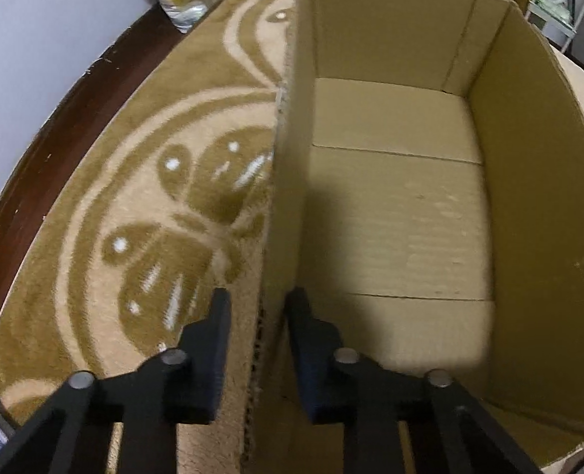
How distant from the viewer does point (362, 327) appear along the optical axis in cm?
17.4

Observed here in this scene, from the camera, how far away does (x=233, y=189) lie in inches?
8.55

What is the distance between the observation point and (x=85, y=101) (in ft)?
2.563

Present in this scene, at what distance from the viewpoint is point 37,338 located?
184 millimetres

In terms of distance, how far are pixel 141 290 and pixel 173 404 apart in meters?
0.153

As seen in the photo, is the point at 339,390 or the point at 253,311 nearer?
the point at 339,390

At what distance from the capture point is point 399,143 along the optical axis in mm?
207

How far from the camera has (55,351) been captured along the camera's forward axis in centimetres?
18.2

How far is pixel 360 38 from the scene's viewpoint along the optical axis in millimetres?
180

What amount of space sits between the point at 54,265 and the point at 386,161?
0.278 meters

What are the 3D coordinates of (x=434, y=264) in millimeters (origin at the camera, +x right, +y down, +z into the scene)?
(92, 18, 184)

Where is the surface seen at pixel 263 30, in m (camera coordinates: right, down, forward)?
(-0.025, -0.220, 0.275)

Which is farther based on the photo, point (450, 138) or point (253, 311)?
point (450, 138)

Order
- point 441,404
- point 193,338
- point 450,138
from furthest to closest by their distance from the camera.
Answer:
point 450,138 > point 193,338 > point 441,404

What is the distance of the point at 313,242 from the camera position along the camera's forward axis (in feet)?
0.623

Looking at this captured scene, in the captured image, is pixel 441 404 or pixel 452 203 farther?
pixel 452 203

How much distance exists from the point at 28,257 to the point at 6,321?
0.070 metres

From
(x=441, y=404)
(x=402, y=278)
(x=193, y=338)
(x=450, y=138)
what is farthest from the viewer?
(x=450, y=138)

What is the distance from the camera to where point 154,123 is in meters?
0.242

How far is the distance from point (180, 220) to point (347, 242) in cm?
11.8

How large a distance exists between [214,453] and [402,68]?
29.9 centimetres

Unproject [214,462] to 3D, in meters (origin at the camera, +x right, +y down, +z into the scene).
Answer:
(-0.043, 0.143, 0.151)

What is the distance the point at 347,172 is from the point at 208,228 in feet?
0.339
